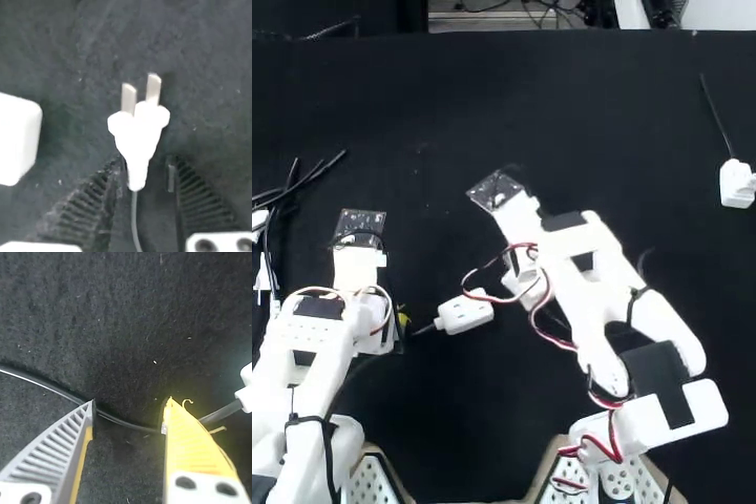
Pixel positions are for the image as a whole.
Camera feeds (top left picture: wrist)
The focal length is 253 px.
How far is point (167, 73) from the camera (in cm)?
10.3
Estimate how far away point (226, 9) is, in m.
0.094
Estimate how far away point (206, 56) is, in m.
0.100
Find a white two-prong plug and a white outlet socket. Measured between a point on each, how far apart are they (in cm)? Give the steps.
White two-prong plug: pixel (138, 126), depth: about 10.5 cm
White outlet socket: pixel (3, 142), depth: about 9.5 cm
Difference across the image: about 5.1 cm
Depth difference = 10.5 - 9.5 = 1.0 cm
Distance = sqrt(difference across the image^2 + depth difference^2) = sqrt(5.1^2 + 1.0^2) = 5.2 cm
